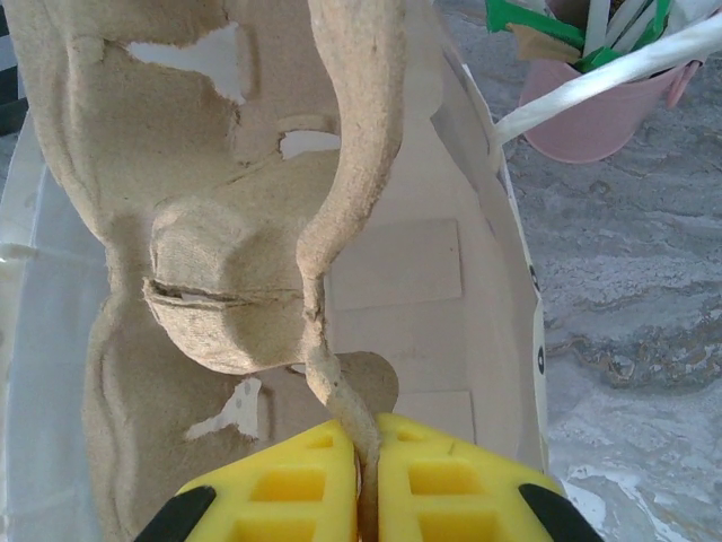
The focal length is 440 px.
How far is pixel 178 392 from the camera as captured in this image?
13.1cm

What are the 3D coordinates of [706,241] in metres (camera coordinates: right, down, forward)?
(0.253, -0.022, 0.320)

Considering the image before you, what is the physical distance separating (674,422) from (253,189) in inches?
13.60

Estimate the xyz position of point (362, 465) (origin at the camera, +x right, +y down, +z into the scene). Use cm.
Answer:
(0.0, 3.4, 7.7)

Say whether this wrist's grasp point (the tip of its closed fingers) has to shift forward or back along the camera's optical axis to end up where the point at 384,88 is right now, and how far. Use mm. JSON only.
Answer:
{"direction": "back", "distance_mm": 32}

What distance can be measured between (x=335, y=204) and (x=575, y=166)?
0.34m

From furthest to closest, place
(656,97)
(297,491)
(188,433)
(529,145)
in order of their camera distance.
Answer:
1. (529,145)
2. (656,97)
3. (188,433)
4. (297,491)

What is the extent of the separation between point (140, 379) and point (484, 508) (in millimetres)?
104

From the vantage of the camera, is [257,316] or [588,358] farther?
[588,358]

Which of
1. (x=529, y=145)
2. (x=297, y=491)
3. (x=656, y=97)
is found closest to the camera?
(x=297, y=491)

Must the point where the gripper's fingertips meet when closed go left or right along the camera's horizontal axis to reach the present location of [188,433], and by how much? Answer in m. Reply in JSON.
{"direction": "left", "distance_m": 0.054}

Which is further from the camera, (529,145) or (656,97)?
(529,145)

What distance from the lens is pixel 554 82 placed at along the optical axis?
10.70 inches

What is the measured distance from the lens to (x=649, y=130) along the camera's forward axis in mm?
341

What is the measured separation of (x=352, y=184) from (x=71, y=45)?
0.283ft

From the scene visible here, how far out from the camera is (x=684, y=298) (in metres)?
0.32

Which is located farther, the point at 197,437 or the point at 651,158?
the point at 651,158

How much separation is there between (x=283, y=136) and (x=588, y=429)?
31.5 cm

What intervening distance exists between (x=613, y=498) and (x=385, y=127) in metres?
0.35

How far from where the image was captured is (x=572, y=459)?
12.49 inches

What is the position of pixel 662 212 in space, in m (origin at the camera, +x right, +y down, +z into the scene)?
(0.227, -0.044, 0.330)

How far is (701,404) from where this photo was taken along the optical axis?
0.30m

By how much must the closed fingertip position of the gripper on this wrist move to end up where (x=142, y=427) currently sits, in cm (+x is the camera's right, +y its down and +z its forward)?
(-6.4, 0.9, 3.3)

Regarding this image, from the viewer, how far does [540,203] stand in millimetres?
351

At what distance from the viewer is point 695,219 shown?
324 mm

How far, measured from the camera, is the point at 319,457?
0.07 meters

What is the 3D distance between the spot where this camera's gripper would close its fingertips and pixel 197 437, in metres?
0.07
